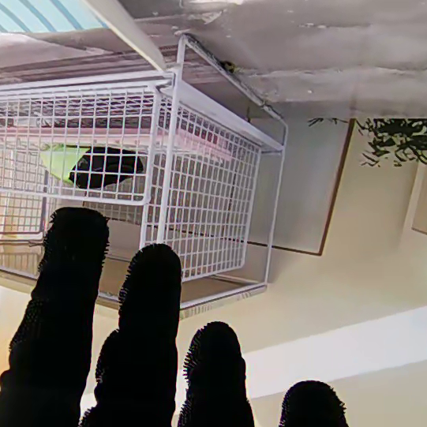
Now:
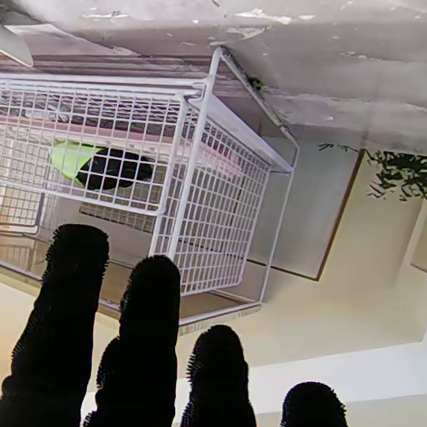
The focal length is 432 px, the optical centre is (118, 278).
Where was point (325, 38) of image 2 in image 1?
[281, 13]
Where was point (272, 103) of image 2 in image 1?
[250, 84]
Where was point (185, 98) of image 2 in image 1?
[157, 88]
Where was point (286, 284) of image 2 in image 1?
[289, 262]
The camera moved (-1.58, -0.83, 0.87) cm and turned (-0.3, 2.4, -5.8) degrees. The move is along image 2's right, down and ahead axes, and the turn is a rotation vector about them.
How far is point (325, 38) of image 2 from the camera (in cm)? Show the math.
In image 1: (281, 13)
Lens distortion: small
Without the rotation = (281, 13) rotated by (0.3, -2.4, 5.8) degrees = (287, 31)
Parallax in x = 287 - 325 = -38 px
Pixels from centre = 287 - 118 = 169 px
Depth = (focal length × move right - pixels from centre × move ahead) / parallax = (432 × (-1.58) - 169 × 0.87) / (-38) = (-682.56 - 147.03) / (-38) = -829.59 / (-38) = 21.8 cm
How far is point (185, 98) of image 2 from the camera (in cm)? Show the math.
In image 1: (157, 88)
Lens distortion: small
Without the rotation = (157, 88) rotated by (0.3, -2.4, 5.8) degrees = (158, 90)
Parallax in x = 158 - 185 = -27 px
Pixels from centre = 158 - 118 = 40 px
Depth = (focal length × move right - pixels from centre × move ahead) / parallax = (432 × (-1.58) - 40 × 0.87) / (-27) = (-682.56 - 34.8) / (-27) = -717.36 / (-27) = 26.6 cm
